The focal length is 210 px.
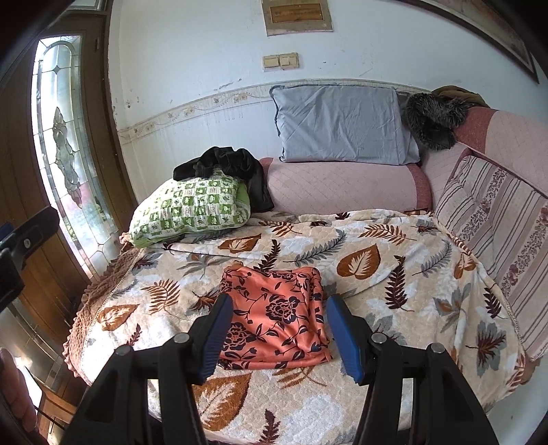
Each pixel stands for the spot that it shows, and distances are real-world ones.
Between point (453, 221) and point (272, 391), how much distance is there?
81.6 cm

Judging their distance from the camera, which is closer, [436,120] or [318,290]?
[318,290]

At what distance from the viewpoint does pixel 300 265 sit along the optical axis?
2.029 ft

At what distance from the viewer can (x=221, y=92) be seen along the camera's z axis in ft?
2.809

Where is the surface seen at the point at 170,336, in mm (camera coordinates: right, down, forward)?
(-253, 223, 411)

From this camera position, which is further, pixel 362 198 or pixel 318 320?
pixel 362 198

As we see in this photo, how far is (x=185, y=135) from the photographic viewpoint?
3.282ft

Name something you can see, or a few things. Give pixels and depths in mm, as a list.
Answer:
- grey-blue pillow (343, 127): 779 mm
- cream leaf-patterned quilted bedspread (394, 274): 531 mm
- green-and-white checked pillow (192, 209): 716 mm
- crumpled black garment (226, 164): 821 mm

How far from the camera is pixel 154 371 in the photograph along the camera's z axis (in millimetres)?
59

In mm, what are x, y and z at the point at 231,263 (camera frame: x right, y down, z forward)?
(-149, 69, 654)

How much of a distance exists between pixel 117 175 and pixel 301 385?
1.426m

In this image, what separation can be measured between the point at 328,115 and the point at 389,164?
13.55 inches

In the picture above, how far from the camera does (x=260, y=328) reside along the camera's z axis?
393mm

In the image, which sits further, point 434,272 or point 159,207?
point 159,207

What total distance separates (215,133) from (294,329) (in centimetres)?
103.2

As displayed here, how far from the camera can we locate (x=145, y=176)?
46.19 inches

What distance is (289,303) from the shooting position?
0.424 m

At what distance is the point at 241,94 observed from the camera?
85.7cm
